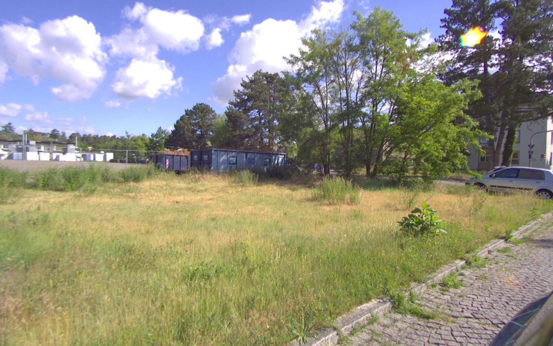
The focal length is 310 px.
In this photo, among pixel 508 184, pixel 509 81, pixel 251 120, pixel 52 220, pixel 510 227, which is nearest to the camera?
pixel 52 220

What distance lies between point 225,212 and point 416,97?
11.9 metres

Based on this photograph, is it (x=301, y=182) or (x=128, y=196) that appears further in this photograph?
(x=301, y=182)

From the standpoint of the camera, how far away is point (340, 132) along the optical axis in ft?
60.9

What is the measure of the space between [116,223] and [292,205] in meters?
5.35

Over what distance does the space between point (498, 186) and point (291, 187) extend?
991 centimetres

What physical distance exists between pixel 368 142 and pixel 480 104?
66.1ft

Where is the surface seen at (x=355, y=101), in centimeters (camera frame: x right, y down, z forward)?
(460, -407, 1851)

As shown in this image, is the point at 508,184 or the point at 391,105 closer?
the point at 508,184

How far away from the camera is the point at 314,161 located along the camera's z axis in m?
20.1

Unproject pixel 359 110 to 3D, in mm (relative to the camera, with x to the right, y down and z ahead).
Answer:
(4505, -3252, 17049)

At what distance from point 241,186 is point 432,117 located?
10.9m

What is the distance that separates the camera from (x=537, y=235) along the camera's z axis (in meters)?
7.39

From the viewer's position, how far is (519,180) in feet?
48.7

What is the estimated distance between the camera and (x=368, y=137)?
1925 cm

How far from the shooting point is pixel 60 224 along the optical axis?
6.41 meters

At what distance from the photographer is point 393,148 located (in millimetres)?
17676

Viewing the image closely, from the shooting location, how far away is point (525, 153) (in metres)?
54.0

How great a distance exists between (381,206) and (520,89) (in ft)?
108

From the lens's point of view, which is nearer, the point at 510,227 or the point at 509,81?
the point at 510,227

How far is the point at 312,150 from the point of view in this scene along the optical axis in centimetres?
2111

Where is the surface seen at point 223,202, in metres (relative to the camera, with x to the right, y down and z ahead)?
(-1.73, 0.95, 10.28)

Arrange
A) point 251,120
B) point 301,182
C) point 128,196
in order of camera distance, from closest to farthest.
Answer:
point 128,196, point 301,182, point 251,120
